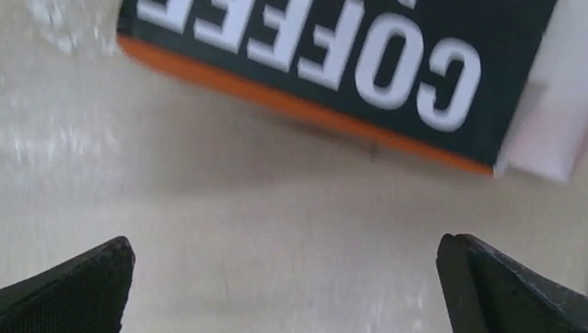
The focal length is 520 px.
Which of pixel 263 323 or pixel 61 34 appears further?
pixel 263 323

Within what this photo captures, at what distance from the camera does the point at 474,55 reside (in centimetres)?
16.3

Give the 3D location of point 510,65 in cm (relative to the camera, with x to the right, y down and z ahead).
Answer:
(7.1, -3.3, 16.4)

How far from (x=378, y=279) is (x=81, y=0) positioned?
0.543 feet

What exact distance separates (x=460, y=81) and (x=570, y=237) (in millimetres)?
123

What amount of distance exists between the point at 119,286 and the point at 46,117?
0.310 feet

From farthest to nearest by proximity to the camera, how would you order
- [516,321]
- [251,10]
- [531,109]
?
[531,109] > [251,10] > [516,321]

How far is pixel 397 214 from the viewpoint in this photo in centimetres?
22.5

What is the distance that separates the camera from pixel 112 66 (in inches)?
7.93

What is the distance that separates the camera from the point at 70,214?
0.207 meters

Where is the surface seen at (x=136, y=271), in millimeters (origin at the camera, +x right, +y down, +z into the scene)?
(-64, 42, 213)

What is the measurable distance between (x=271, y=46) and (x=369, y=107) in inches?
1.41

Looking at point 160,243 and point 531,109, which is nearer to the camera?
point 531,109

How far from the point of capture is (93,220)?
0.208 metres

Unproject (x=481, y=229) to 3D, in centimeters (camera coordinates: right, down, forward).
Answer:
(8.6, 2.8, 23.1)

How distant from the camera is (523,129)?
188mm

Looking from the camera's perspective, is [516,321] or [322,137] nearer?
[516,321]

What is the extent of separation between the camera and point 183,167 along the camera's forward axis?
210 millimetres

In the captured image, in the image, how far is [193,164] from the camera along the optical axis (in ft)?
0.690

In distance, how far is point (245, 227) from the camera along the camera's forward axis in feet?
0.711

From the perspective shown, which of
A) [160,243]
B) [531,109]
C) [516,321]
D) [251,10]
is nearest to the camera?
[516,321]

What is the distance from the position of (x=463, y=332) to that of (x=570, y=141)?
0.323 ft
